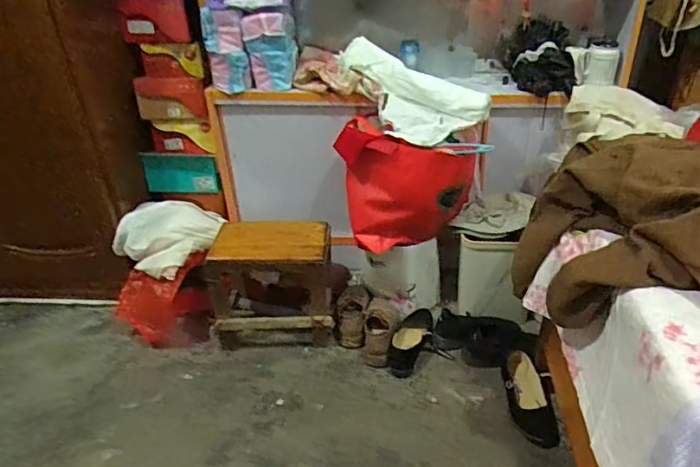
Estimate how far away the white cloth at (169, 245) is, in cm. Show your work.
Edges: (135, 208), (206, 251)
True size ≈ 22.7 cm
Apparent size = √((206 - 135)² + (251 - 208)²) = 83 px
Focal length ≈ 510 px
Distance = focal length · true size / apparent size = 510 · 22.7 / 83 = 139.5 cm
